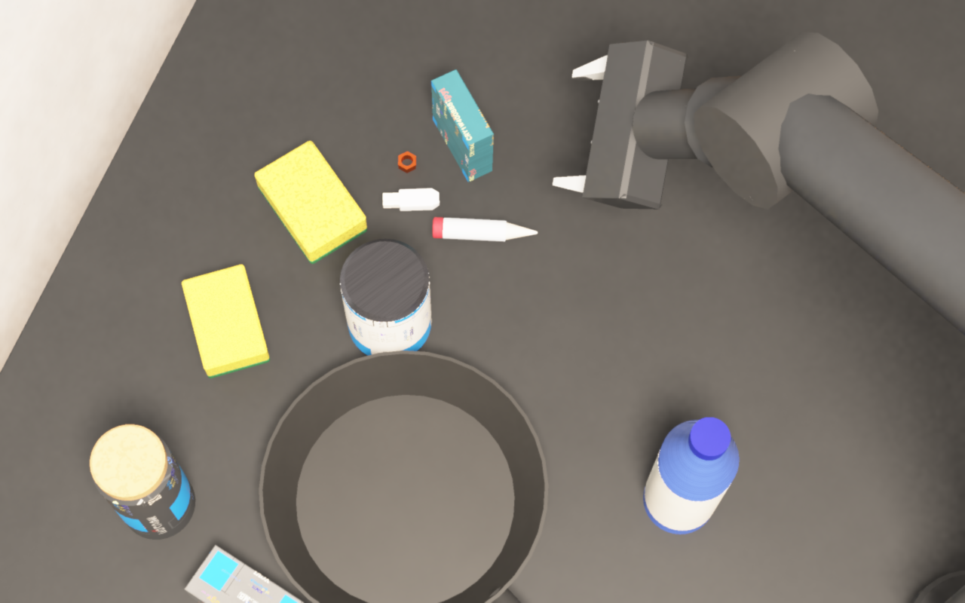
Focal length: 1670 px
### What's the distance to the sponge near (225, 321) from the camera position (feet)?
~4.8 feet

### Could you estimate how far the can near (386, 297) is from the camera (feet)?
~4.5 feet

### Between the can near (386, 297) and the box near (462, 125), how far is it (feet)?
~0.6 feet

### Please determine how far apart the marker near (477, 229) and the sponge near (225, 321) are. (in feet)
~0.8 feet

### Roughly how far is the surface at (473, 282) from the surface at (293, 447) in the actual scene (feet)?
~0.7 feet

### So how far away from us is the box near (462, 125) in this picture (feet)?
~4.8 feet

